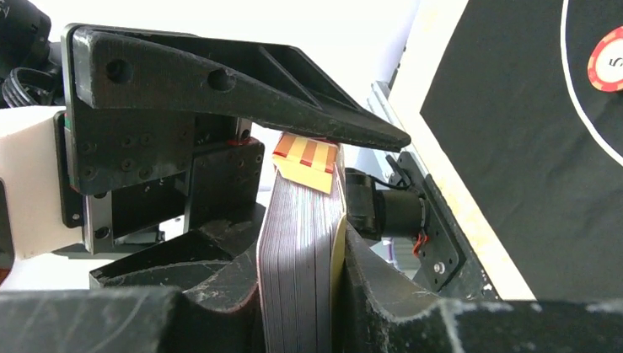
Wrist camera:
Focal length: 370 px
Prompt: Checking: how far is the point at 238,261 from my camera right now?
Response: 98 millimetres or so.

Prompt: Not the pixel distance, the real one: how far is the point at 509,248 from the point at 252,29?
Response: About 481 millimetres apart.

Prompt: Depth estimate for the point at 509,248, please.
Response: Its depth is about 340 millimetres.

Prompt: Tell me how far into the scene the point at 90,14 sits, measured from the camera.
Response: Estimated at 544 millimetres.

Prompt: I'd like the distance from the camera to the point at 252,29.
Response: It's about 587 millimetres away.

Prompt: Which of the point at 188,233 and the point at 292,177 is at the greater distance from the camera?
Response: The point at 188,233 sits farther back.

